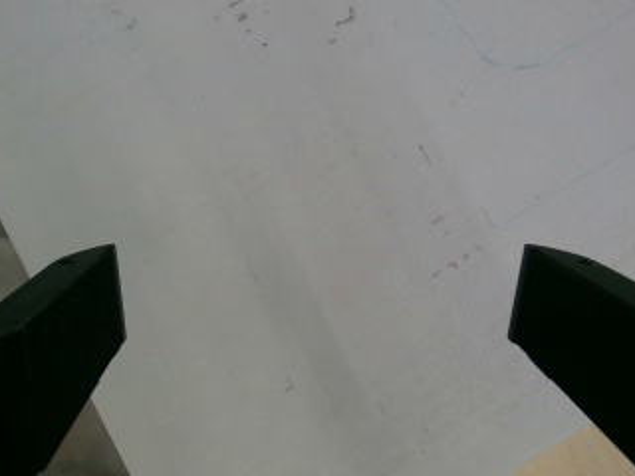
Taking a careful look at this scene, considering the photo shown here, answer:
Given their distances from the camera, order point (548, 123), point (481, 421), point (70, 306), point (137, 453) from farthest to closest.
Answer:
point (548, 123)
point (481, 421)
point (137, 453)
point (70, 306)

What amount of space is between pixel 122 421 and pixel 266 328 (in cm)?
9.6

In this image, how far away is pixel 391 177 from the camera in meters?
0.262

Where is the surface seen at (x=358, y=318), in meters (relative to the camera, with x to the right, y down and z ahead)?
(0.023, 0.046, 0.252)

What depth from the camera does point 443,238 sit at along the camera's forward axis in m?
0.262

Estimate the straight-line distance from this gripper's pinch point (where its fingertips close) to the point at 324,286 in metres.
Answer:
0.140

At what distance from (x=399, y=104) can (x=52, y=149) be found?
0.210 m

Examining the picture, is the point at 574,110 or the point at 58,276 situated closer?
the point at 58,276

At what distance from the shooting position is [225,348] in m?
0.241

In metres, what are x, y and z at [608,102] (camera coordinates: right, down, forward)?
(0.178, -0.084, 0.283)

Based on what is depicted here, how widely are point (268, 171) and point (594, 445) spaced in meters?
0.243

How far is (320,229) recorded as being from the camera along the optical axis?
10.01 inches

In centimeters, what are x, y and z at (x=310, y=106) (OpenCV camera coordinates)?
(-0.5, -8.0, 26.1)

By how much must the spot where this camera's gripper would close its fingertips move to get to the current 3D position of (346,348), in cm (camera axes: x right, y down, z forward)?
(1.8, 5.6, 13.6)

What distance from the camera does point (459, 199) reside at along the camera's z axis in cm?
26.6

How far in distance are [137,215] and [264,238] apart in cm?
7.6

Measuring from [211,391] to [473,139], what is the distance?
0.703 feet

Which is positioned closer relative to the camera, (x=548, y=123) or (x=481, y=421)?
(x=481, y=421)

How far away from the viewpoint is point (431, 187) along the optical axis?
26.4cm

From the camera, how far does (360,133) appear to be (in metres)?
0.263

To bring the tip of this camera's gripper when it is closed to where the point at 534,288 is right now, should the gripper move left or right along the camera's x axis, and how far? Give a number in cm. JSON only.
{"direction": "right", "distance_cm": 4.7}

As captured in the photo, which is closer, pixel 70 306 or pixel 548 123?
pixel 70 306

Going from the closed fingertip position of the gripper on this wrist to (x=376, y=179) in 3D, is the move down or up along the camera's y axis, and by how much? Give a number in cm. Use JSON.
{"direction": "up", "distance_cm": 4.1}

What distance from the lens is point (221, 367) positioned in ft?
0.788

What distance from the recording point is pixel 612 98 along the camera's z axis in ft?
0.929

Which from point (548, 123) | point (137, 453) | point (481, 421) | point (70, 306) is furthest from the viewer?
point (548, 123)

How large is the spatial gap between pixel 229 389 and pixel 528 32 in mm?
284
